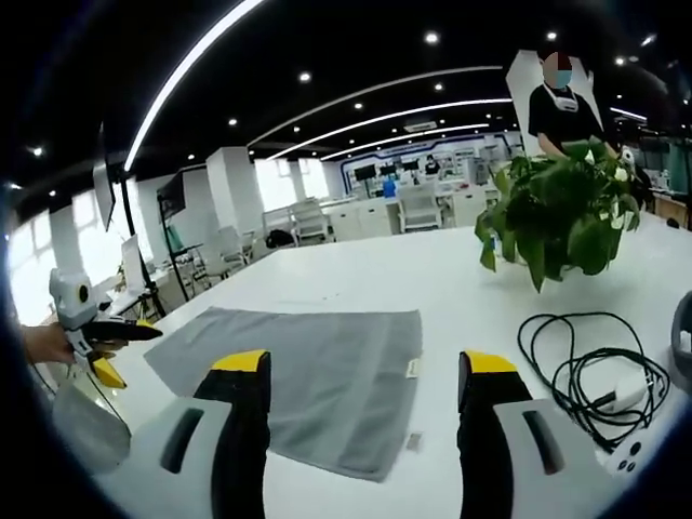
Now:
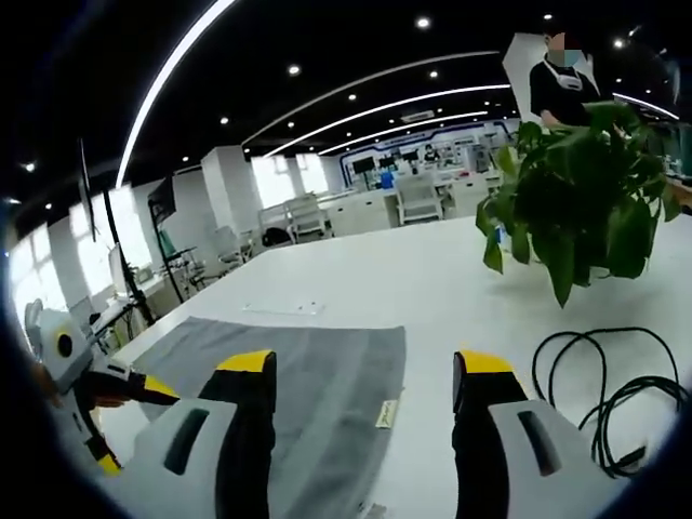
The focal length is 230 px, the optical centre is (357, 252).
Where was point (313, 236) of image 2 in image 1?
[314, 240]
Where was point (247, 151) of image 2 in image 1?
[251, 153]
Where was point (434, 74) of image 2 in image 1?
[438, 86]
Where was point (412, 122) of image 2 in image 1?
[414, 132]
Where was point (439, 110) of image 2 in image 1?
[441, 121]
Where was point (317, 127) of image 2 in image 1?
[321, 132]
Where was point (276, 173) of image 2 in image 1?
[279, 176]
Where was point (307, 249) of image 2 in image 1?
[319, 250]
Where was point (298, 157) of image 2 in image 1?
[301, 161]
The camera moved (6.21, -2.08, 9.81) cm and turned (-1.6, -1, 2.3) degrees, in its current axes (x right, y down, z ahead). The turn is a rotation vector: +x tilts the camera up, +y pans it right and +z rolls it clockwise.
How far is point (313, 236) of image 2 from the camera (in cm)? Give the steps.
Same point in image 1: (314, 240)
Lens distortion: small
Without the rotation = (314, 240) rotated by (1.6, 1, -2.3) degrees = (317, 235)
Shift in x = 317 - 313 = 4 px, too small to triangulate
Depth by eye ≈ 311.0 cm
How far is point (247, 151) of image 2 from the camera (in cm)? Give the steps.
Same point in image 1: (251, 153)
Lens distortion: too large to triangulate
Depth by eye ≈ 509.9 cm
